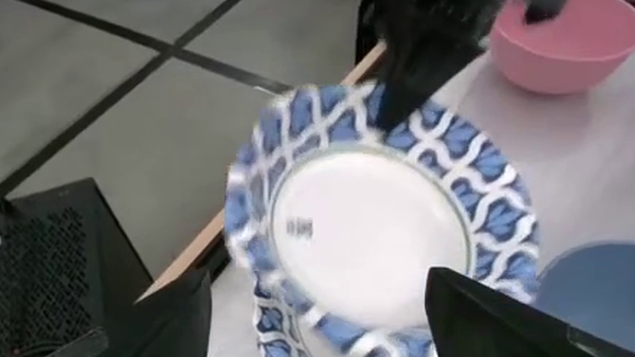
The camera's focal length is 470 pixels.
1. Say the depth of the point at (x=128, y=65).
205.8 centimetres.
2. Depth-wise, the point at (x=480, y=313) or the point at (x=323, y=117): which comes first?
The point at (x=480, y=313).
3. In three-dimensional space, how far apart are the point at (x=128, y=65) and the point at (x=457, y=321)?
221.9 centimetres.
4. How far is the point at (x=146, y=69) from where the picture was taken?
203.4 centimetres.
